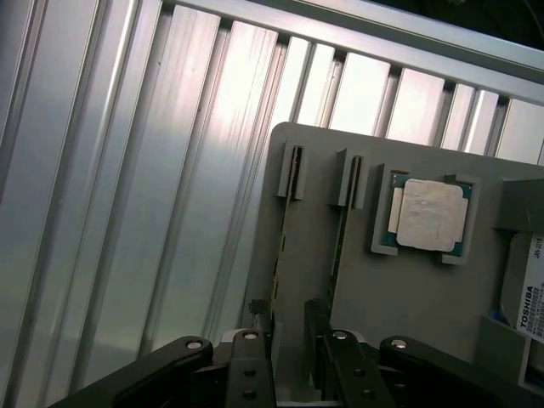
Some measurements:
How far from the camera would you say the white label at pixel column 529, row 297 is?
roughly 19.7 centimeters
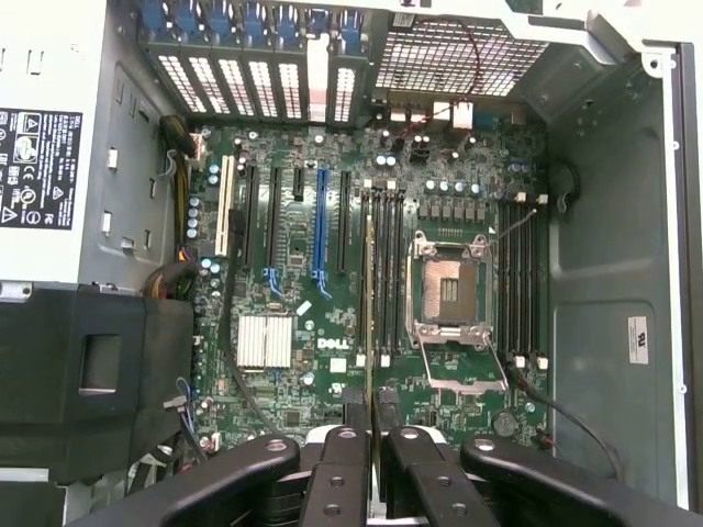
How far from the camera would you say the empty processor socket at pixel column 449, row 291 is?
roughly 38.0 centimeters
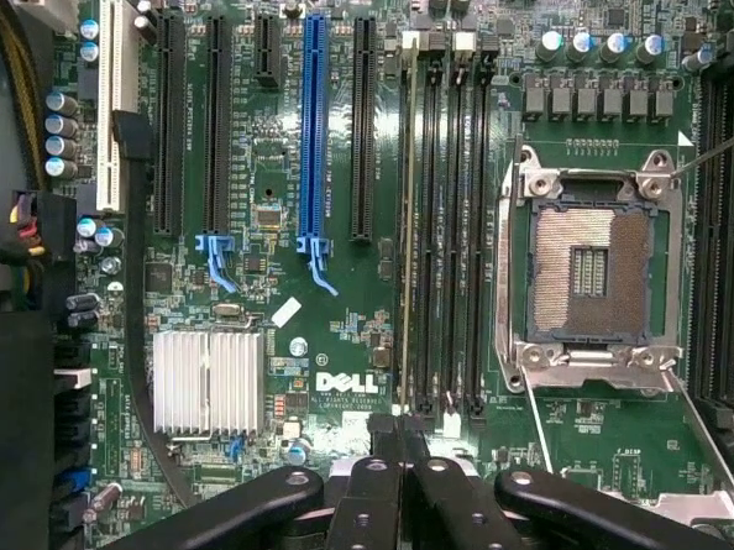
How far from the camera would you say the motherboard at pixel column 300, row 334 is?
roughly 20.8 centimeters
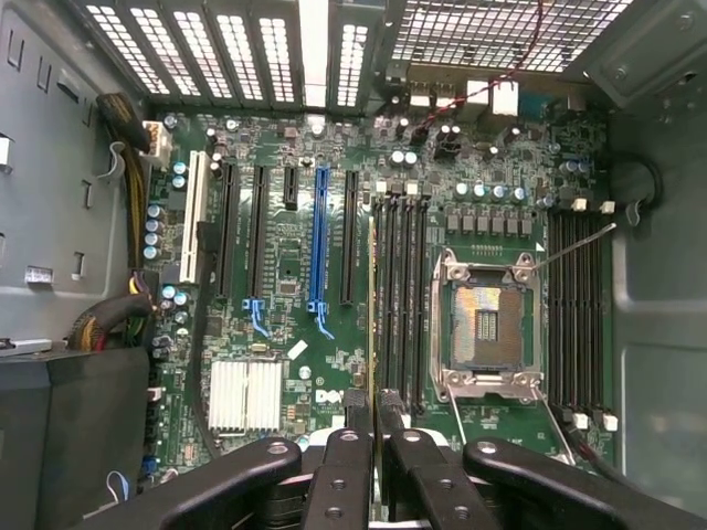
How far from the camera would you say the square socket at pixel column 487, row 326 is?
roughly 29.4 centimeters
